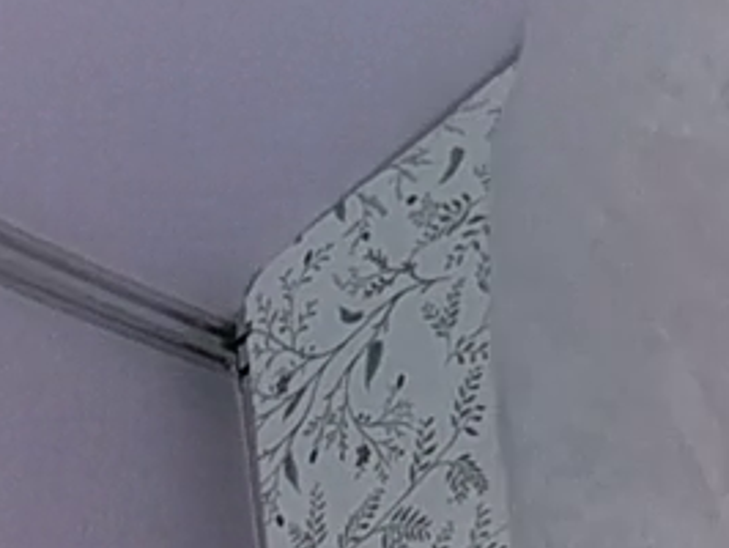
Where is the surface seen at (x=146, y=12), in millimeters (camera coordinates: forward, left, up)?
(532, 133, 151)

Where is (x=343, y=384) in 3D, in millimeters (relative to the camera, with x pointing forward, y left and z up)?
(602, 14, -71)

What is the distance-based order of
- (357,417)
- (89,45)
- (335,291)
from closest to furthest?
1. (89,45)
2. (357,417)
3. (335,291)

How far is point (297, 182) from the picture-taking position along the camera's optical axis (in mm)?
659

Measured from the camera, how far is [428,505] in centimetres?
51.2

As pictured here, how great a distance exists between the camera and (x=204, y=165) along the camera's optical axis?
0.634m

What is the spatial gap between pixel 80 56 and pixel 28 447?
0.834 feet

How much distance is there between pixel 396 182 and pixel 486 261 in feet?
0.381

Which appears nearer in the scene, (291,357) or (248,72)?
(248,72)

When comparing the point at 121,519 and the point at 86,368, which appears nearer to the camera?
the point at 121,519

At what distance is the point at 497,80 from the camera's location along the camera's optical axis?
1.948 ft

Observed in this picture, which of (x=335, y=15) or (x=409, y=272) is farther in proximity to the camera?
(x=409, y=272)

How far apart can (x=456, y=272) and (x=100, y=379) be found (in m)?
0.288

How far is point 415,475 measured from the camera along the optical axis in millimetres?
528

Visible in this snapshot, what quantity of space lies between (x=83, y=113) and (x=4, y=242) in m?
0.125

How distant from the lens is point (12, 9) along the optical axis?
1.696 feet

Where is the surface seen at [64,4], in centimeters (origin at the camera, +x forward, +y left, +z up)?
(52.1, 18.2, 15.3)

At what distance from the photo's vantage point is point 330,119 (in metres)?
0.618

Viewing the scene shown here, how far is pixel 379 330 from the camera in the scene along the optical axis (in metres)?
0.592

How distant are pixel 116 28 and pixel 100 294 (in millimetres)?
227

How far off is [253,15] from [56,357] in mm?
287

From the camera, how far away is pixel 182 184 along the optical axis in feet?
2.116

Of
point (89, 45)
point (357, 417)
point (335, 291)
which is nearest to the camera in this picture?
point (89, 45)
